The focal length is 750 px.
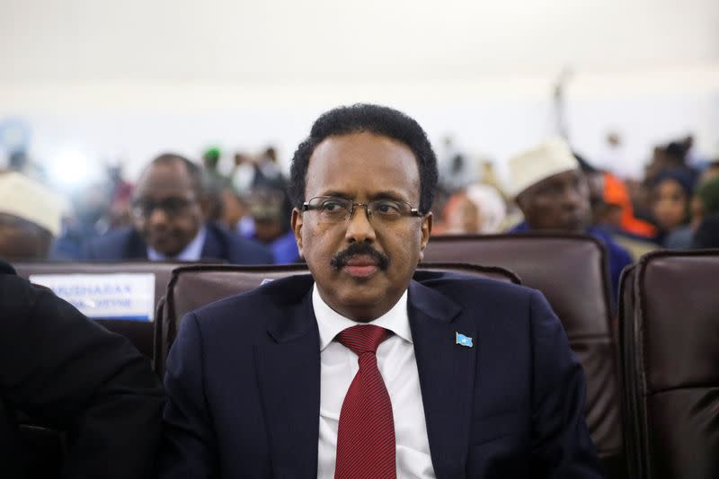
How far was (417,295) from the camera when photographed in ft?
4.84

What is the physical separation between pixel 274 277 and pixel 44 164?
24.4 ft

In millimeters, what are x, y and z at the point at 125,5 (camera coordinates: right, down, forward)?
(-2654, -2648, 8500)

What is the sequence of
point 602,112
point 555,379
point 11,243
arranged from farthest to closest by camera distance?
point 602,112, point 11,243, point 555,379

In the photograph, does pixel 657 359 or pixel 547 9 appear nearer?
pixel 657 359

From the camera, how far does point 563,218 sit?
2.86m

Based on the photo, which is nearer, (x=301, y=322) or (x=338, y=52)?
(x=301, y=322)

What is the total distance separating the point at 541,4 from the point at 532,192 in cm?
632

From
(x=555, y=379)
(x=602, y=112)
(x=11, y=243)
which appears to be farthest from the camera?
(x=602, y=112)

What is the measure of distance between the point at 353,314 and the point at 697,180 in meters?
4.47

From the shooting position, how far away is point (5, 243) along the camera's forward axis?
8.85ft

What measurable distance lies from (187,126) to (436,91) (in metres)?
2.89

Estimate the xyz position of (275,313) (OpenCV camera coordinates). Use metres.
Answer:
(-0.16, 0.14, 1.43)

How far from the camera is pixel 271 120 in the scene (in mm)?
8609

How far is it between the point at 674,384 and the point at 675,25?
797 cm

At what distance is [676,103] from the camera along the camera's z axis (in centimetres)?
826

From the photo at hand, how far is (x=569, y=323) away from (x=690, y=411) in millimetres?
392

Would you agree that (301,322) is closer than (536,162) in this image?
Yes

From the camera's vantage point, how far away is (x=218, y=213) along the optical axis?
13.4ft

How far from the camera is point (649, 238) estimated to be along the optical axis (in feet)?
12.1

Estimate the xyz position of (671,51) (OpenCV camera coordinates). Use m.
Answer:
(3.51, -2.11, 8.43)

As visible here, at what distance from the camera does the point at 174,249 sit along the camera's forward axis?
3.12m

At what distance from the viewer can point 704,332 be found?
4.77 feet
